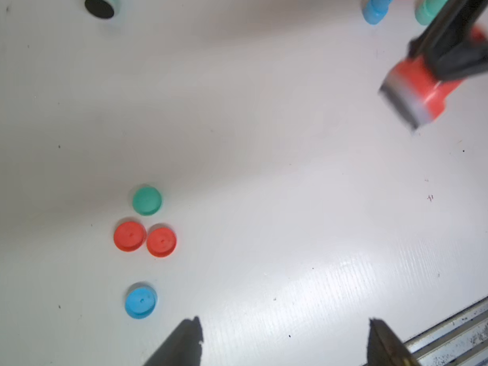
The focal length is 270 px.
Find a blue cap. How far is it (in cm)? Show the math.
Pixel: (141, 298)
Endpoints: (130, 291), (151, 312)
Size in pixels = sqrt((151 - 130)^2 + (312 - 291)^2) = 30 px
True size ≈ 2.7 cm
Depth = focal length * true size / size in pixels = 270 * 2.7 / 30 = 24.3 cm
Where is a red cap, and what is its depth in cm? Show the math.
Pixel: (131, 232)
Endpoints: (118, 225), (139, 246)
Size in pixels = sqrt((139 - 118)^2 + (246 - 225)^2) = 30 px
True size ≈ 2.7 cm
Depth = focal length * true size / size in pixels = 270 * 2.7 / 30 = 24.3 cm
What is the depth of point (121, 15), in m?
0.27
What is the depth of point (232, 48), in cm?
28.6
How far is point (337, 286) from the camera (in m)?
0.29
